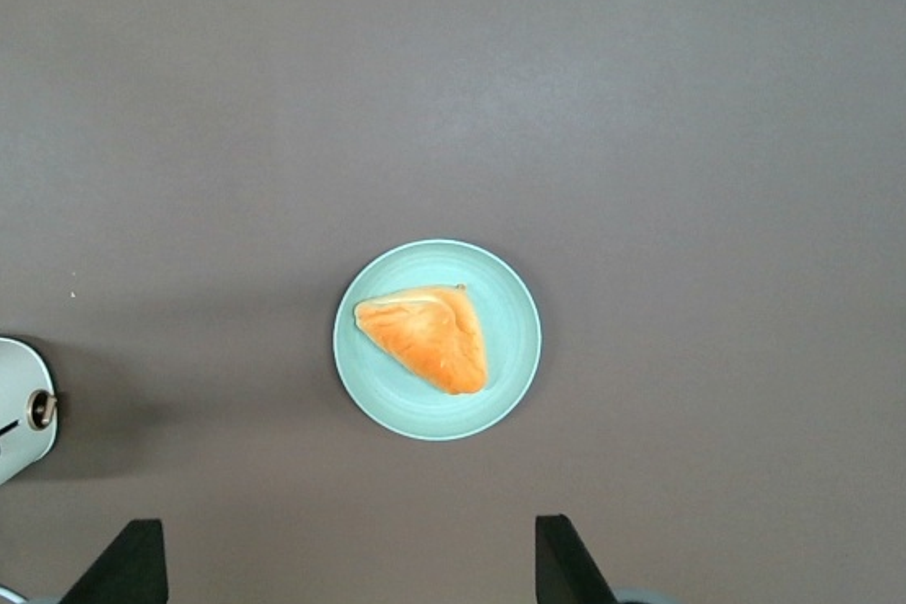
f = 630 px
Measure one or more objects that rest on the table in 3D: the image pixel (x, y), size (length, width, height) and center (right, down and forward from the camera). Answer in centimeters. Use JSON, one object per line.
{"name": "light blue plate", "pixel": [397, 400], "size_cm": [19.8, 19.6, 1.8], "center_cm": [-1.6, 3.9, 62.5]}

